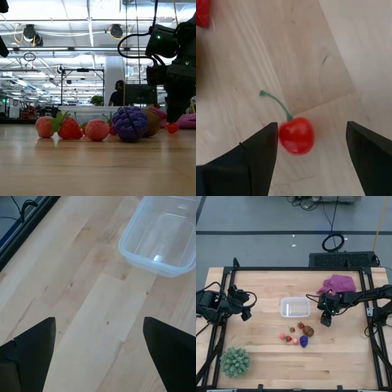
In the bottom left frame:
Prompt: Should the hand be moved left or right to match up with the container at (169, 233)? Reply in plain English.
Response: I'd say right.

Prompt: From where this photo was taken, how far away is the container at (169, 233)? Reply in plain English.
Response: About 341 mm.

Prompt: Is it an upward or downward move in the gripper's image to point at the container at (169, 233)? Reply in plain English.
Response: Up.

